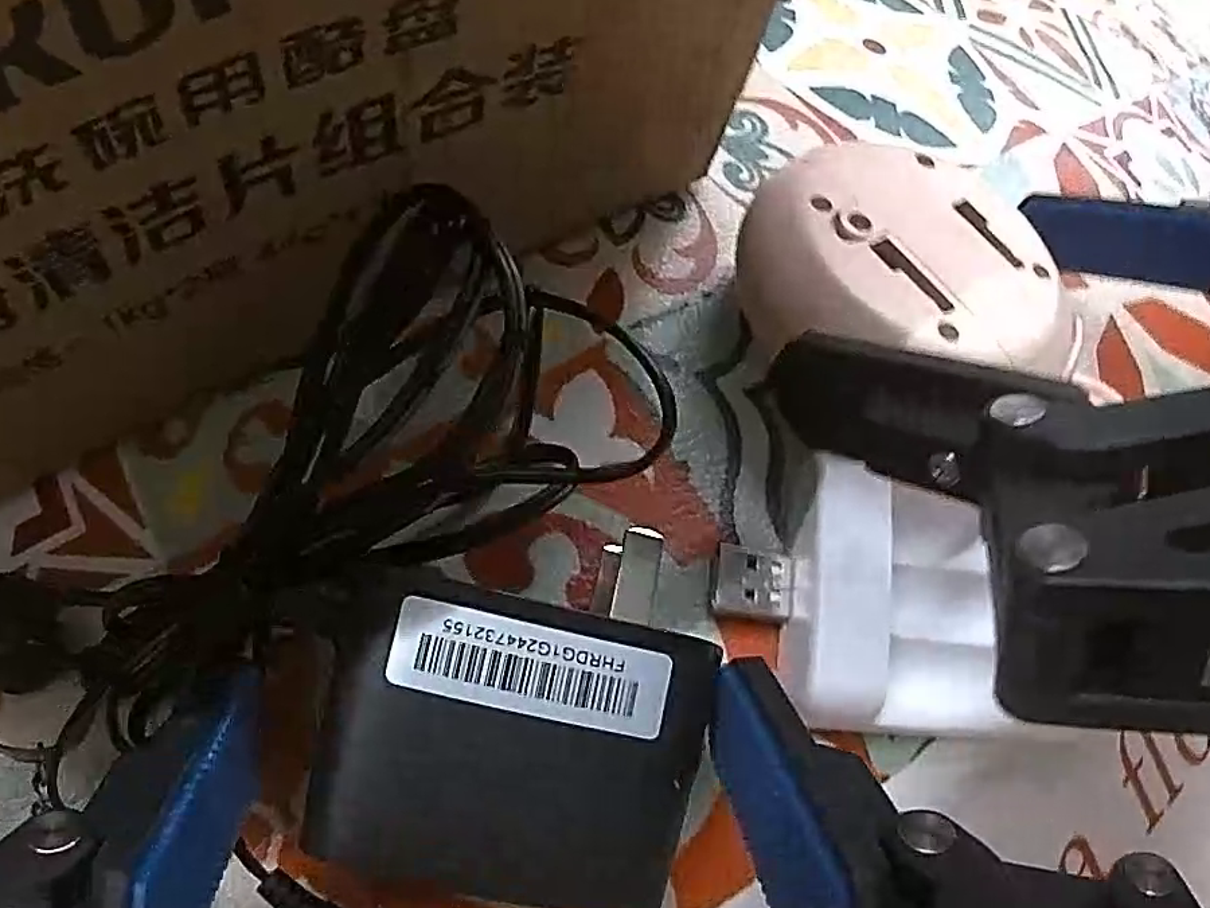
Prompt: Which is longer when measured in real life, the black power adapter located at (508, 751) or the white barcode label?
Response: the black power adapter

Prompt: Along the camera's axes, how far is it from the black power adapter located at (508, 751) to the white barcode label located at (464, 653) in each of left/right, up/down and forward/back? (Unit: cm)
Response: left: 0.6cm, then up: 1.2cm, then forward: 0.2cm

